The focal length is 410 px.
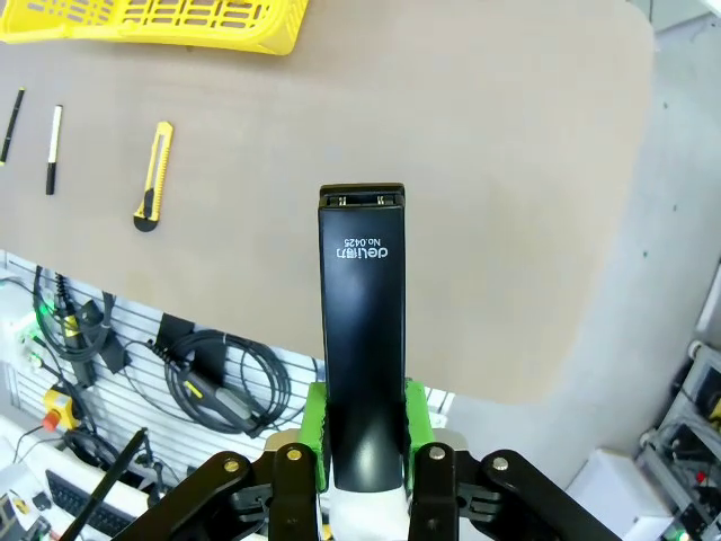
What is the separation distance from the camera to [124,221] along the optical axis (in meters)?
0.492

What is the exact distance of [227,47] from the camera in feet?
1.380

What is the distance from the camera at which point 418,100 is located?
434 millimetres

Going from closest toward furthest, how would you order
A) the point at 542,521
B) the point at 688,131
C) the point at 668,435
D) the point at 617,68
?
1. the point at 542,521
2. the point at 617,68
3. the point at 688,131
4. the point at 668,435

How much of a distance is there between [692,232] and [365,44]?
66.95 inches

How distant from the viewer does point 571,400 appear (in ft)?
5.113

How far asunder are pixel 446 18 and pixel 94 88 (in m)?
0.478

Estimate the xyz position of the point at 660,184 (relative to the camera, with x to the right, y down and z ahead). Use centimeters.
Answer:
(121.9, -39.4, 130.5)

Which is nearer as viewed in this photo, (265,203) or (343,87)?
(343,87)

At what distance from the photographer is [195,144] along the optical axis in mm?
461

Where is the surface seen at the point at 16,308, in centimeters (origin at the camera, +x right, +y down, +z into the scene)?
(-72.3, 5.6, 64.0)

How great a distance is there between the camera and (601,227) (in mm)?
460

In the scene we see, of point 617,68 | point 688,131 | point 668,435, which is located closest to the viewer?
point 617,68

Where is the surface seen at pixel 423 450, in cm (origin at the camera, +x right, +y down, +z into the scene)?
(1.7, 4.5, 10.2)

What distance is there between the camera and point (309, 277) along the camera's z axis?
1.635 feet

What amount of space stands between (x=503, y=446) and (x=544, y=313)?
4.540 feet

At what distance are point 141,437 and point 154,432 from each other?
13.0 centimetres

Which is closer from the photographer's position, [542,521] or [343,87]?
[542,521]

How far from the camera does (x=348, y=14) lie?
40.8 cm

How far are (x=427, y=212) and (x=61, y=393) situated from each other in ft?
2.782

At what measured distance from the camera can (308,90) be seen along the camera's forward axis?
17.22 inches

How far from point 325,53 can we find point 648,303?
1655 millimetres

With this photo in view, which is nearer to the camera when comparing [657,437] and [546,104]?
[546,104]
